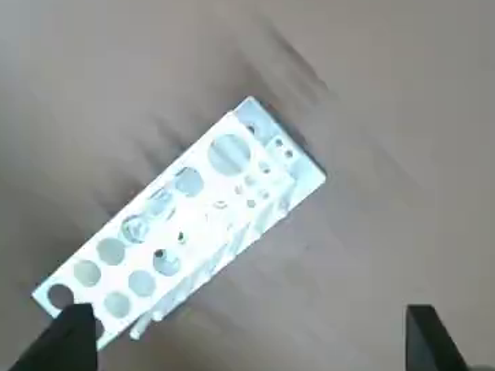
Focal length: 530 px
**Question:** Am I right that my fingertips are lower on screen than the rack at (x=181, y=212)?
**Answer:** Yes.

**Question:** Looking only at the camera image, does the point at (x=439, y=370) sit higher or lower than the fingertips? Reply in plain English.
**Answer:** The point at (x=439, y=370) is lower in the camera image.

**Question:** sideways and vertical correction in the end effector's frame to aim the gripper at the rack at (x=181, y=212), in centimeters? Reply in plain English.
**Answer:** Aligning the claw with the rack at (x=181, y=212) in the gripper frame takes 6.7 cm left and 3.5 cm down.

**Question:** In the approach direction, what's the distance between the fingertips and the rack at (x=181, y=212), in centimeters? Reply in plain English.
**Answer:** To be level with the rack at (x=181, y=212), the gripper must still advance 22.7 cm.

